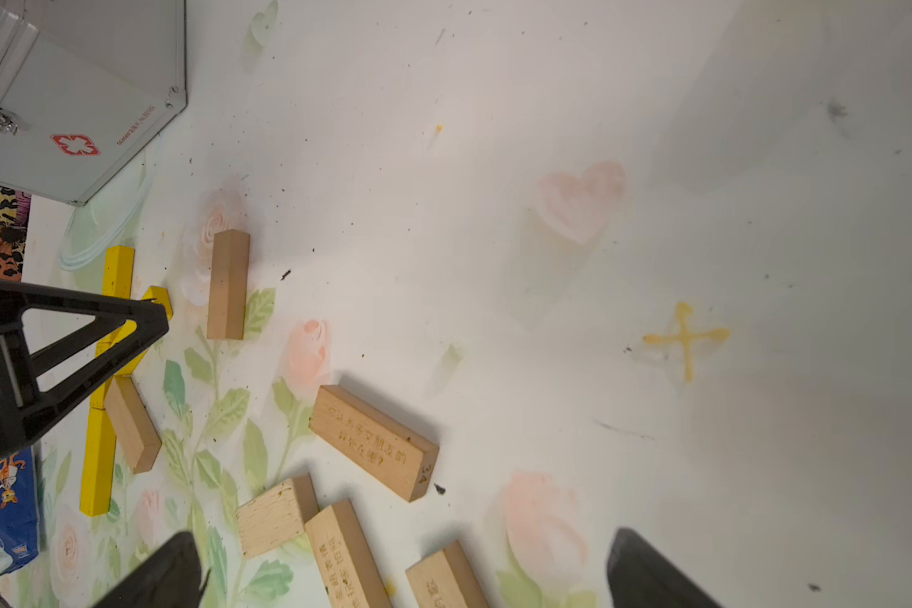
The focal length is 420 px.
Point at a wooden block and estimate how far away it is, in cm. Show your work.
Position in the image: (361, 605)
Endpoints: (329, 597), (380, 578)
Size in pixels = sqrt((380 - 329)**2 + (597 - 578)**2) = 54 px
Actual size ~ 2.9 cm
Depth = focal length * actual size / size in pixels = 420 * 2.9 / 54 = 22.6 cm
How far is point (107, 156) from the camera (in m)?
0.443
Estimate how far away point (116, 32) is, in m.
0.361
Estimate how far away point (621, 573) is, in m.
0.088
